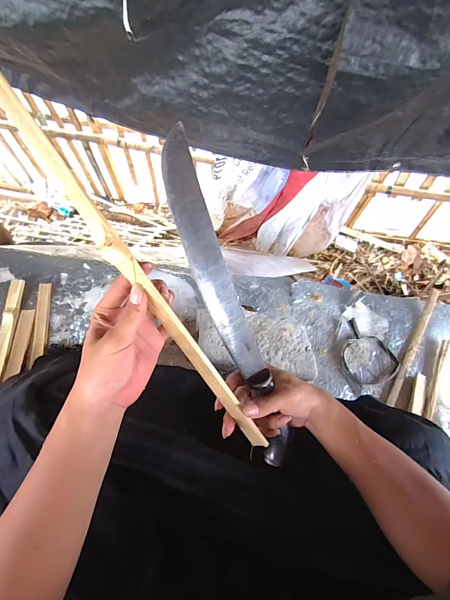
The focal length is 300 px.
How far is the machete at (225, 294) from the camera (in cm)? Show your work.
Edge pixels: (166, 137), (279, 466)
Actual size ≈ 39.0 cm
Size in the image = √((279 − 166)² + (466 − 137)²) = 348 px
Distance from the camera = focal length × actual size ÷ size in the image = 300 × 39.0 ÷ 348 = 33.6 cm
